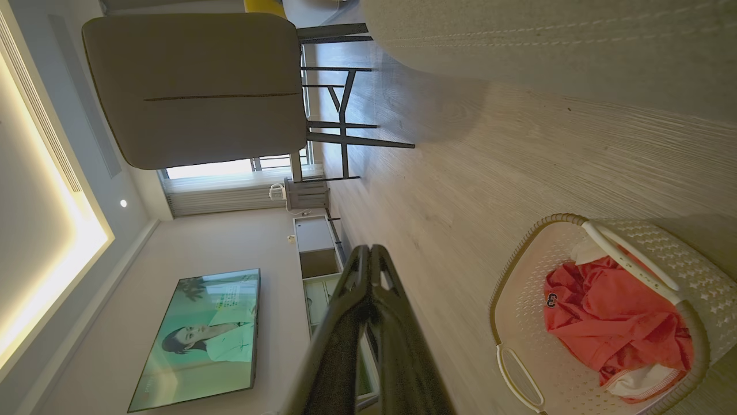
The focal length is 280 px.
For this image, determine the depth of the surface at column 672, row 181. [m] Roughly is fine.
0.4 meters

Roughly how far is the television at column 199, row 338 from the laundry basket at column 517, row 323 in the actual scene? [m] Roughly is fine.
2.4 meters

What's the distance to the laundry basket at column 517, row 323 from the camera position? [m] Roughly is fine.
0.5 meters

